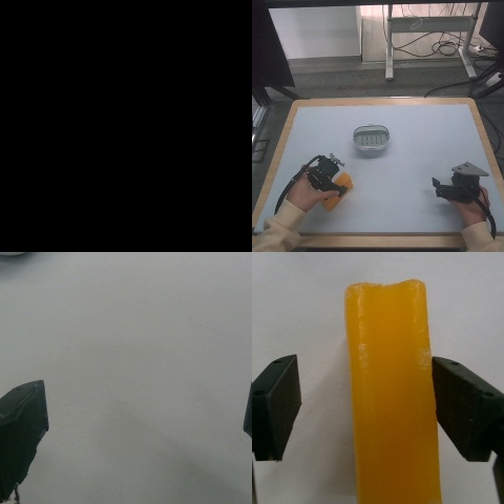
Looking at this photo, is the surface at (475,379) or the surface at (316,263) farther from where the picture was taken?
That would be the surface at (316,263).
Can you tell how much farther the camera is from the surface at (490,474) than from the surface at (428,451) (inches)?
By about 2.8 inches.
Is the surface at (465,475) more than 4.8 inches from where the picture was taken?
Yep.
distance from camera to the surface at (465,489) (inches)?
I'd estimate 6.0 inches.
Camera-to-surface at (301,367) range (inches)?
5.6 inches, roughly.
